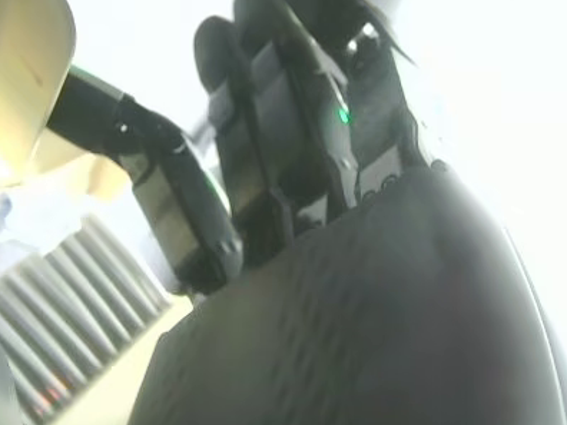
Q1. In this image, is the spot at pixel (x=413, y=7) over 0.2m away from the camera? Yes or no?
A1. Yes

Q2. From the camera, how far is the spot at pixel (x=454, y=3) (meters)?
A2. 0.30m

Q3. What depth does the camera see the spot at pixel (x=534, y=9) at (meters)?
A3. 0.28m

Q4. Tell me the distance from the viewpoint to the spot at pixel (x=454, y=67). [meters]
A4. 0.33m

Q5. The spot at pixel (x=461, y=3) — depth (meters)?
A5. 0.30m

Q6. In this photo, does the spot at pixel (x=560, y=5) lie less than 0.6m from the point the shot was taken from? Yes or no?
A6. Yes

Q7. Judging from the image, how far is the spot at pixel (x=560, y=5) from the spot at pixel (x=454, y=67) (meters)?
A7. 0.08m

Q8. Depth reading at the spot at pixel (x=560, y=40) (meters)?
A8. 0.28m

